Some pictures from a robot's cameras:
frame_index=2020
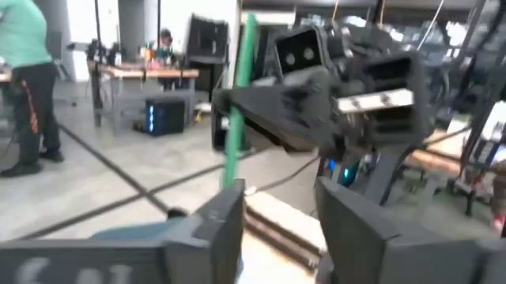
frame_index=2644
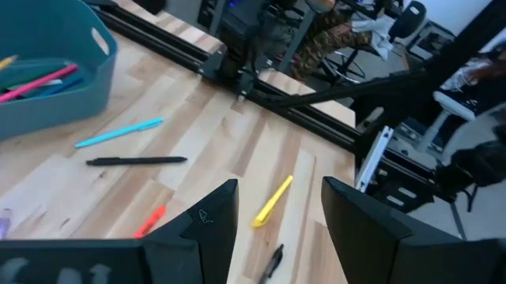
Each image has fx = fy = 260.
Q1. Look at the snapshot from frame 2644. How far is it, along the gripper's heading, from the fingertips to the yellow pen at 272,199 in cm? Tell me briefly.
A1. 28.8 cm or so.

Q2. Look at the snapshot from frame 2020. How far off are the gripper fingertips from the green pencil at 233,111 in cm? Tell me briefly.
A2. The gap is 6.8 cm.

